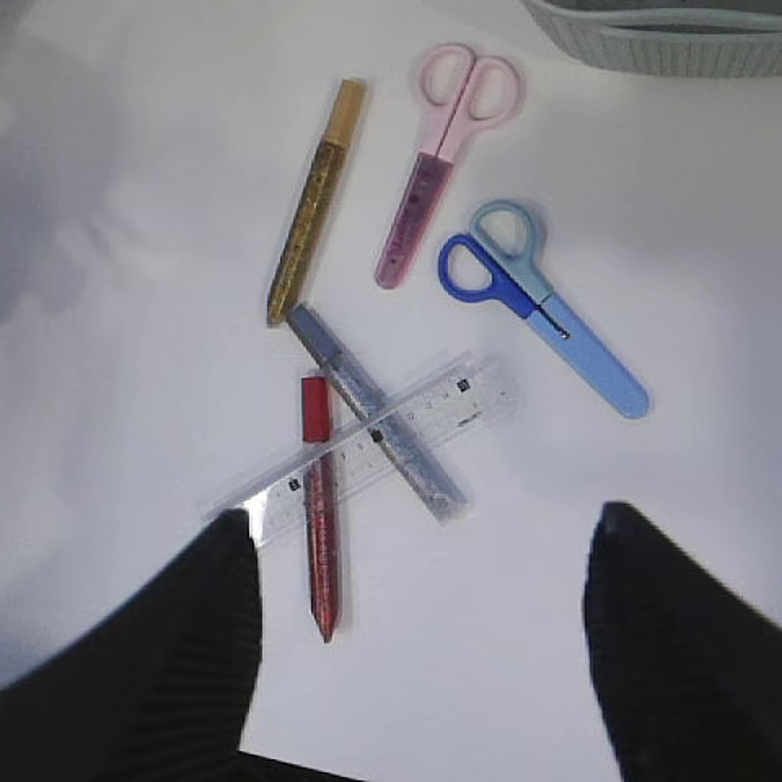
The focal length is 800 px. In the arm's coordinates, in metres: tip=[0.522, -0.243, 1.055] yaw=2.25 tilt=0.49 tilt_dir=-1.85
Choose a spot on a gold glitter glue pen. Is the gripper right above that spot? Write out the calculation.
Gold glitter glue pen: pixel (311, 202)
Where the gripper would land: (572, 396)
Error right in the image ≈ -0.130 m
Error up in the image ≈ 0.096 m
Image right, in the arm's axes = (cos(yaw), sin(yaw)) = (cos(2.25), sin(2.25)) = (-0.628, 0.778)
Image up, in the arm's axes = (-sin(yaw), cos(yaw)) = (-0.778, -0.628)
Move = error right × image right + error up × image up = -0.130 × (-0.628, 0.778) + 0.096 × (-0.778, -0.628) = (0.007, -0.161) m
New position = tip + move = (0.522, -0.243) + (0.007, -0.161) = (0.529, -0.404) m
Length of the move = √(0.007² + (-0.161)²) = 0.161 m
Lined up (within 0.02 m)? 0.161 ≥ 0.02, so no
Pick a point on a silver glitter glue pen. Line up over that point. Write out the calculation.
Silver glitter glue pen: pixel (375, 409)
Where the gripper would land: (572, 396)
Error right in the image ≈ -0.095 m
Error up in the image ≈ -0.008 m
Image right, in the arm's axes = (cos(yaw), sin(yaw)) = (cos(2.25), sin(2.25)) = (-0.628, 0.778)
Image up, in the arm's axes = (-sin(yaw), cos(yaw)) = (-0.778, -0.628)
Move = error right × image right + error up × image up = -0.095 × (-0.628, 0.778) + (-0.008) × (-0.778, -0.628) = (0.066, -0.069) m
New position = tip + move = (0.522, -0.243) + (0.066, -0.069) = (0.588, -0.312) m
Length of the move = √(0.066² + (-0.069)²) = 0.095 m
Lined up already (within 0.02 m)? 0.095 ≥ 0.02, so no
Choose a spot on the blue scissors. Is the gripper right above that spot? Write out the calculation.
Blue scissors: pixel (544, 311)
Where the gripper would land: (572, 396)
Error right in the image ≈ -0.012 m
Error up in the image ≈ 0.039 m
Image right, in the arm's axes = (cos(yaw), sin(yaw)) = (cos(2.25), sin(2.25)) = (-0.628, 0.778)
Image up, in the arm's axes = (-sin(yaw), cos(yaw)) = (-0.778, -0.628)
Move = error right × image right + error up × image up = -0.012 × (-0.628, 0.778) + 0.039 × (-0.778, -0.628) = (-0.023, -0.034) m
New position = tip + move = (0.522, -0.243) + (-0.023, -0.034) = (0.499, -0.277) m
Length of the move = √((-0.023)² + (-0.034)²) = 0.041 m
Lined up (within 0.02 m)? 0.041 ≥ 0.02, so no
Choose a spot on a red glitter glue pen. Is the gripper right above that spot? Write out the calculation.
Red glitter glue pen: pixel (321, 522)
Where the gripper would land: (572, 396)
Error right in the image ≈ -0.123 m
Error up in the image ≈ -0.064 m
Image right, in the arm's axes = (cos(yaw), sin(yaw)) = (cos(2.25), sin(2.25)) = (-0.628, 0.778)
Image up, in the arm's axes = (-sin(yaw), cos(yaw)) = (-0.778, -0.628)
Move = error right × image right + error up × image up = -0.123 × (-0.628, 0.778) + (-0.064) × (-0.778, -0.628) = (0.127, -0.056) m
New position = tip + move = (0.522, -0.243) + (0.127, -0.056) = (0.649, -0.299) m
Length of the move = √(0.127² + (-0.056)²) = 0.139 m
Lined up (within 0.02 m)? 0.139 ≥ 0.02, so no
